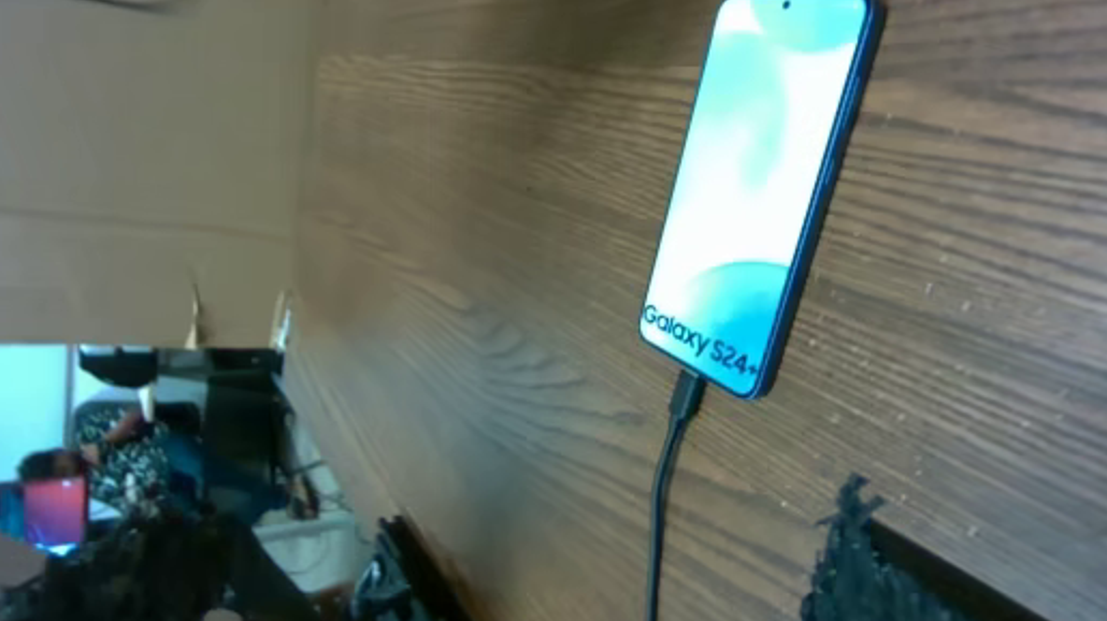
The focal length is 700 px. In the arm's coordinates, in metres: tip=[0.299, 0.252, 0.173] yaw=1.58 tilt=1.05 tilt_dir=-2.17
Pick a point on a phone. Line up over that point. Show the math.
Phone: pixel (792, 46)
Going straight down, the gripper lands at: (1048, 446)
Error right in the picture ≈ -0.073 m
Error up in the picture ≈ 0.143 m
Picture right, in the arm's axes = (cos(yaw), sin(yaw)) = (cos(1.58), sin(1.58)) = (-0.009, 1.000)
Picture up, in the arm's axes = (-sin(yaw), cos(yaw)) = (-1.000, -0.009)
Move = error right · picture right + error up · picture up = -0.073 · (-0.009, 1.000) + 0.143 · (-1.000, -0.009) = (-0.142, -0.074) m
Goal = tip + move = (0.299, 0.252) + (-0.142, -0.074) = (0.157, 0.178) m
Length of the move = √((-0.142)² + (-0.074)²) = 0.160 m
Lined up before the move (within 0.02 m)? 0.160 ≥ 0.02, so no
